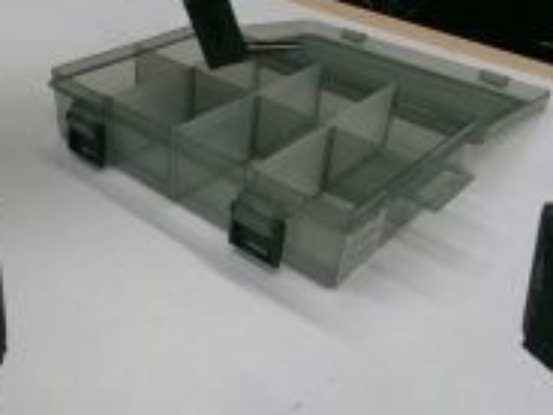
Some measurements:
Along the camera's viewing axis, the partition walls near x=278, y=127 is 34.9 centimetres out.
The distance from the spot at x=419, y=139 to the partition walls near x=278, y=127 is 9.0 centimetres.
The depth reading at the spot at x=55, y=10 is 55.7 centimetres.
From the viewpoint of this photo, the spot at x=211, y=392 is 23.4 centimetres away.
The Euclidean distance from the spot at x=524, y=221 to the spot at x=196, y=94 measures 18.8 centimetres.
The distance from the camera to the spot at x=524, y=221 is 34.8 centimetres.
